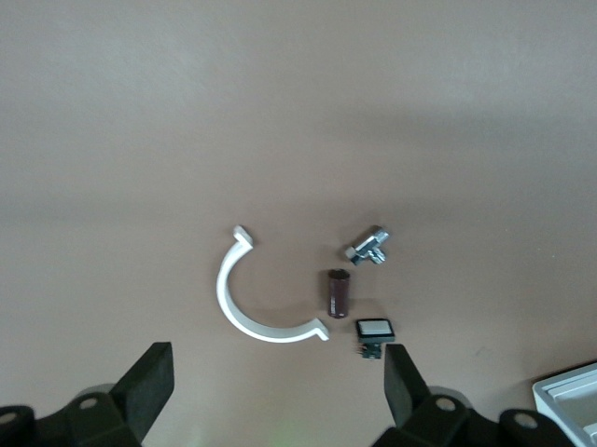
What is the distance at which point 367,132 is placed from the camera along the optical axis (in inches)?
16.88

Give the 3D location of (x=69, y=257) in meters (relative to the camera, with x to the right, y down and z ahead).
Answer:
(-0.303, 0.039, 0.469)

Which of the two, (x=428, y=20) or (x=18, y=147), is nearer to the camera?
(x=428, y=20)

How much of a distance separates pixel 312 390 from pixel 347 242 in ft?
0.840

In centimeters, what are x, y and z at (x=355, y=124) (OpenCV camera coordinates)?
(6.4, -12.2, 42.5)

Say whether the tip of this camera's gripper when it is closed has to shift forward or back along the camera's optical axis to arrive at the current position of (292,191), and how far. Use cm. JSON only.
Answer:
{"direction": "forward", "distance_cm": 28.6}

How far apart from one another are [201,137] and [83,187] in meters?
0.160

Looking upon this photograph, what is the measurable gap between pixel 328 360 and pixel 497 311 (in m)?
0.260

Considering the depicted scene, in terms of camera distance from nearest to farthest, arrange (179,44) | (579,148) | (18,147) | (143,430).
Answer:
(143,430) → (179,44) → (18,147) → (579,148)

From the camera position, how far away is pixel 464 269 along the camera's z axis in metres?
0.501

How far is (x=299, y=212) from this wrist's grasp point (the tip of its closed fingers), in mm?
307

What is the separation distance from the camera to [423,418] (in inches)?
3.91

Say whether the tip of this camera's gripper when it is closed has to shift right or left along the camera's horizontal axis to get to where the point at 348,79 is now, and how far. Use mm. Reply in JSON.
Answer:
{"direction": "right", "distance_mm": 63}

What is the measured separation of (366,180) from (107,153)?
0.311 metres

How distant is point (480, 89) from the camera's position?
41.7 cm

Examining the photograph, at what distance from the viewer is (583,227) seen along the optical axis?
0.486 meters

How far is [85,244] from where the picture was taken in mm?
464

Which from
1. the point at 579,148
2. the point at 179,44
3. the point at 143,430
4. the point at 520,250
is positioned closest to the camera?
the point at 143,430

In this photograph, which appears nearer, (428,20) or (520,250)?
(428,20)

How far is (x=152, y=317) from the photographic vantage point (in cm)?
50.7

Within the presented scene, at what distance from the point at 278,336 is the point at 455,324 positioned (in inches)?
10.32

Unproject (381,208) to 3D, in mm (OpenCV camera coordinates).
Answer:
(102, -25, 463)

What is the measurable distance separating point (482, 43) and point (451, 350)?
42.3cm

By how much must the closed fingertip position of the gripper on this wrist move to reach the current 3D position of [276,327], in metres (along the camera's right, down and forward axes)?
(-0.025, 0.082, 0.356)

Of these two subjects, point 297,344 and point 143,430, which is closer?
point 143,430

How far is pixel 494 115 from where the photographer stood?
428mm

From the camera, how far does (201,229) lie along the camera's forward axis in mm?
463
